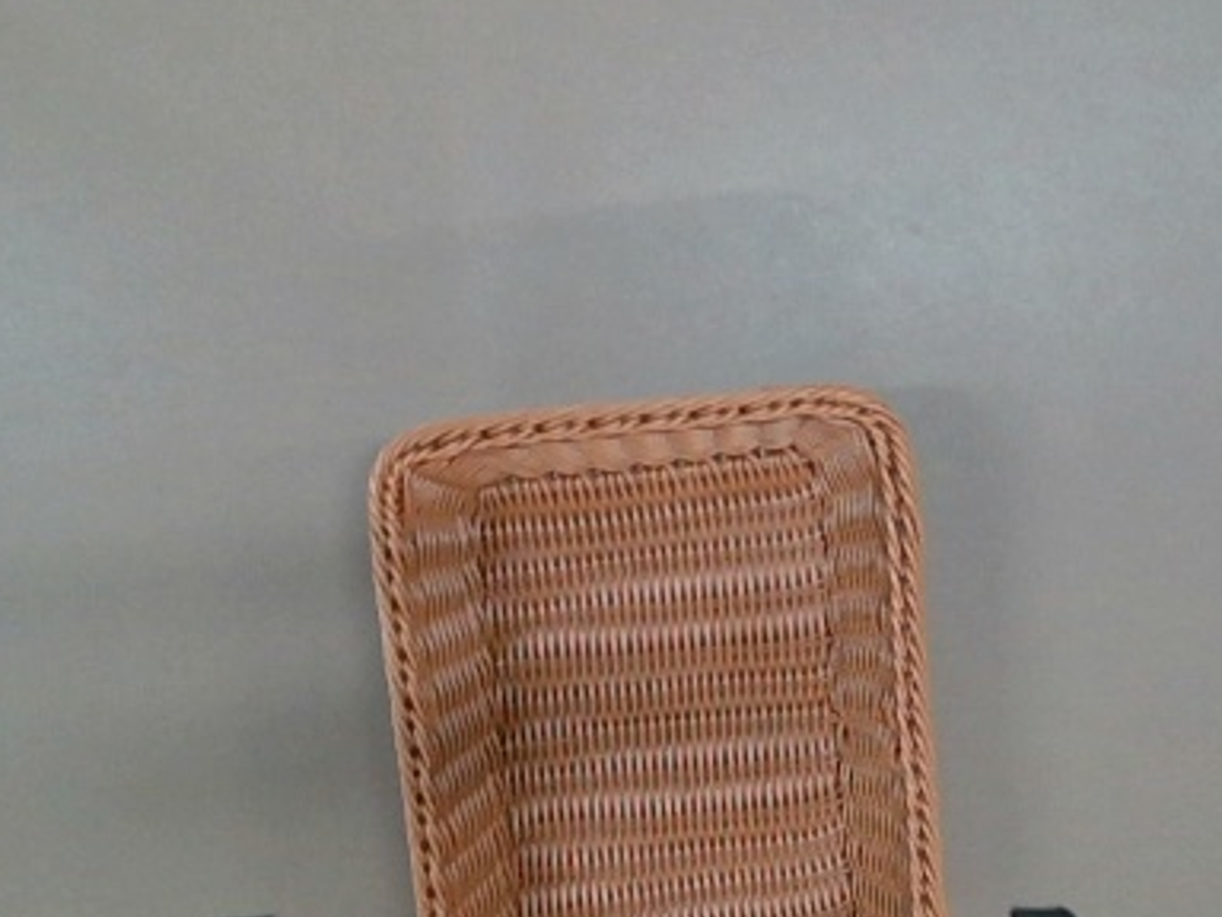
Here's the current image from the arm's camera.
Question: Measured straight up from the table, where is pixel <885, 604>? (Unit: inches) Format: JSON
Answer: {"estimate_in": 1.9}

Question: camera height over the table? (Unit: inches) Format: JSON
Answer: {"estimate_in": 23.8}

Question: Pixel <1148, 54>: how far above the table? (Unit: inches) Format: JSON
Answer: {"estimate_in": 0.0}

